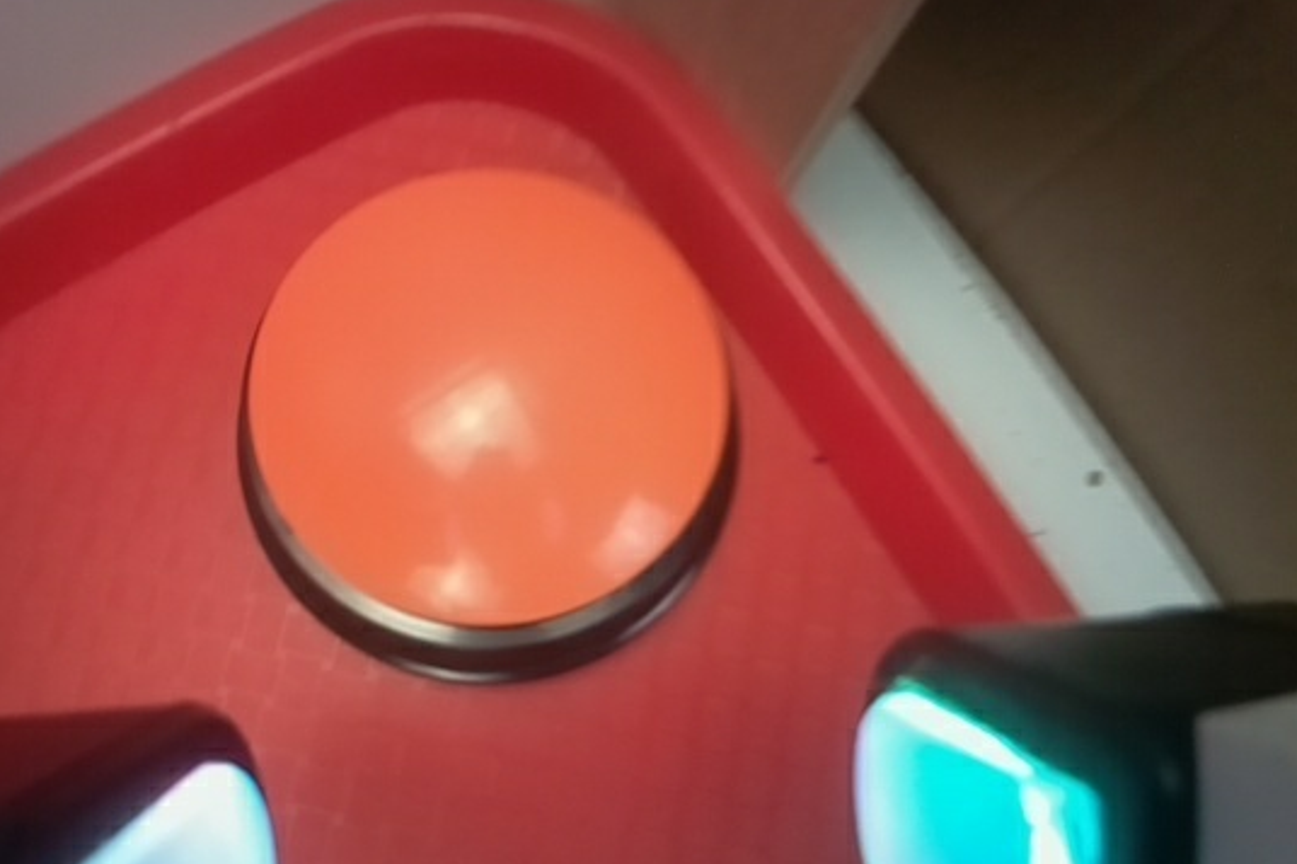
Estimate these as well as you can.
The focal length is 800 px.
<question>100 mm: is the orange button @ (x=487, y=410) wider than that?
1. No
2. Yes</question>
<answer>1</answer>
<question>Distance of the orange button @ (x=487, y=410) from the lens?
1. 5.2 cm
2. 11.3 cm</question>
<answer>2</answer>
